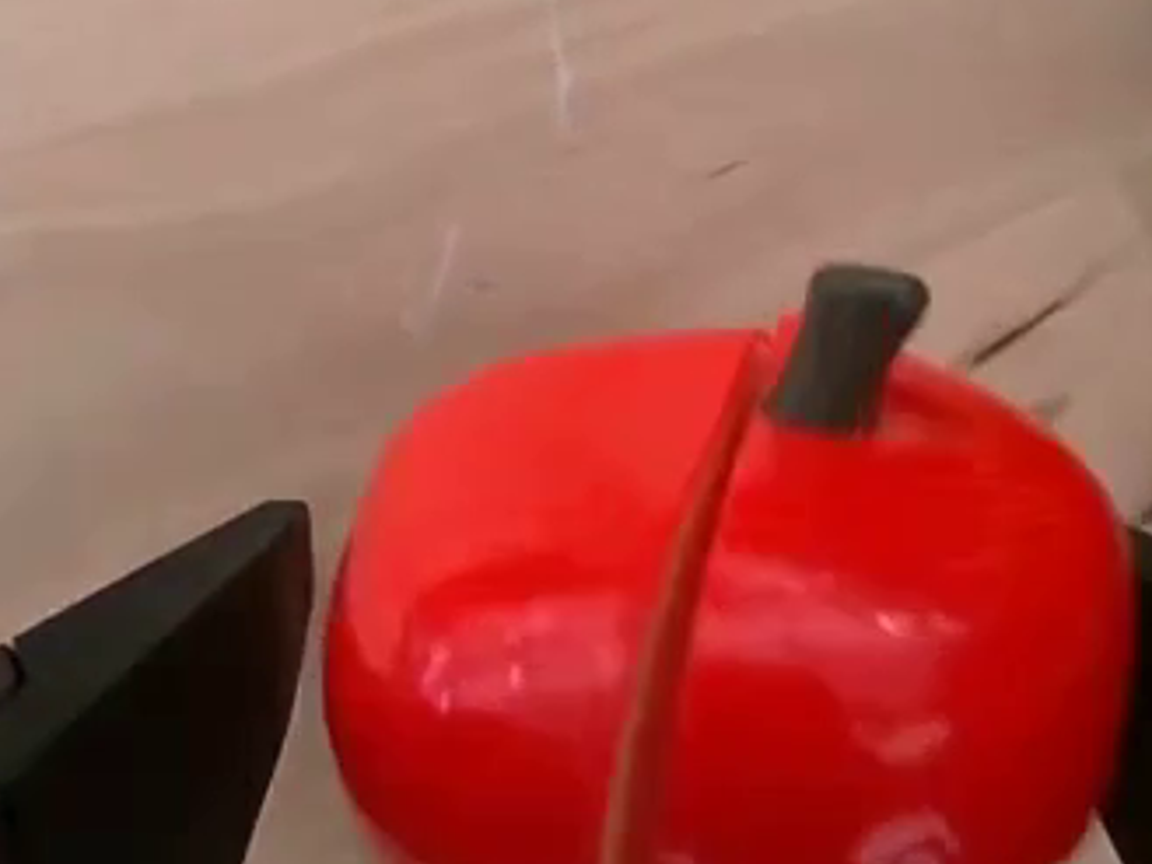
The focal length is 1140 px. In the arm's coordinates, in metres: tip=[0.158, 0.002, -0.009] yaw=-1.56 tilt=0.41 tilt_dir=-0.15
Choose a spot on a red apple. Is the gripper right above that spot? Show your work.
Red apple: pixel (730, 655)
Spot straight below the gripper: (682, 543)
Error right in the image ≈ -0.004 m
Error up in the image ≈ -0.003 m
Image right, in the arm's axes = (cos(yaw), sin(yaw)) = (cos(-1.56), sin(-1.56)) = (0.011, -1.000)
Image up, in the arm's axes = (-sin(yaw), cos(yaw)) = (1.000, 0.011)
Move = error right * image right + error up * image up = -0.004 * (0.011, -1.000) + (-0.003) * (1.000, 0.011) = (-0.003, 0.004) m
New position = tip + move = (0.158, 0.002) + (-0.003, 0.004) = (0.155, 0.006) m
Length of the move = sqrt((-0.003)^2 + 0.004^2) = 0.005 m
Lined up (within 0.02 m)? 0.005 < 0.02, so yes
